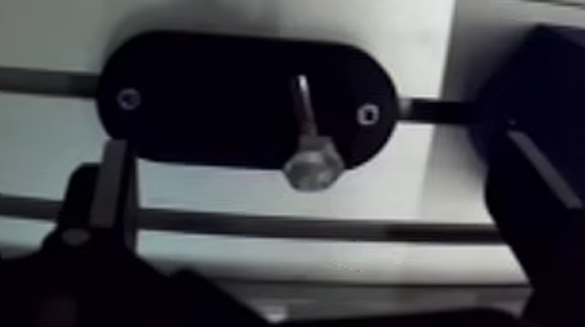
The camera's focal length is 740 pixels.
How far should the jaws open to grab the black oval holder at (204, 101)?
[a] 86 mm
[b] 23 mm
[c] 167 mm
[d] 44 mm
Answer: d
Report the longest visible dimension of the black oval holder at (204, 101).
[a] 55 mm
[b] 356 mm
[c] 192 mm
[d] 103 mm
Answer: d
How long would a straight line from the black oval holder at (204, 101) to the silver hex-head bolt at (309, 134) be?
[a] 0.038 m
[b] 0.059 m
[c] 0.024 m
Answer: a
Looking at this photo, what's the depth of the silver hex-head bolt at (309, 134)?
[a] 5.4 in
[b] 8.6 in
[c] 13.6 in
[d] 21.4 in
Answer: b
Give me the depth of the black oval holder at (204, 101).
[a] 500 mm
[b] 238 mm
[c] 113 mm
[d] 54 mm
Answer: b
